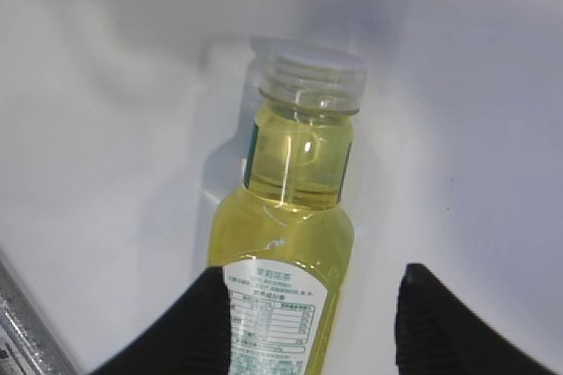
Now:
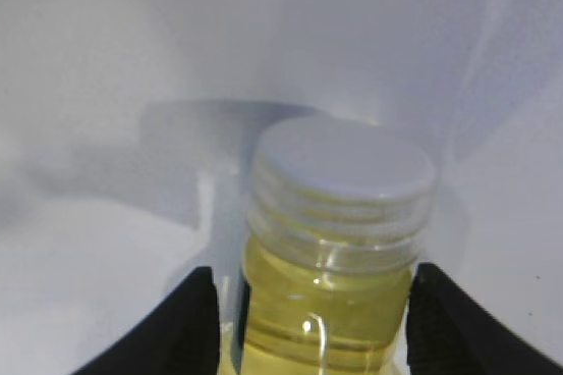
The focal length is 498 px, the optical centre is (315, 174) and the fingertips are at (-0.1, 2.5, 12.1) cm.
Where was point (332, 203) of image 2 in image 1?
[304, 67]
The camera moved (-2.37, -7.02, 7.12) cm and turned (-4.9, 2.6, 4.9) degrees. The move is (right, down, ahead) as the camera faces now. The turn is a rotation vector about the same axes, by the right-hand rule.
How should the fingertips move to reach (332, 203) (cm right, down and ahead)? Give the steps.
Same point in image 1: (304, 67)
Lens distortion: small
Without the rotation = (304, 67) rotated by (4.9, -2.6, -4.9) degrees = (270, 24)
Disparity in y = 24 - 203 = -179 px
Pixels from centre = 24 - 174 = -150 px
Depth = (focal length * move down - pixels from centre * move ahead) / disparity = (498 * (-7.02) - (-150) * 7.12) / (-179) = (-3495.96 - (-1068)) / (-179) = -2427.96 / (-179) = 13.6 cm
Right of the camera = (x - centre x) * depth / focal length = (332 - 315) * 13.6 / 498 = 0.5 cm
Down from the camera = (y - centre y) * depth / focal length = (203 - 174) * 13.6 / 498 = 0.8 cm
Offset = (right, down, depth) - fingertips = (0.5, 0.8, 13.6) - (-0.1, 2.5, 12.1) = (0.6, -1.7, 1.5) cm
Between the fingers? no
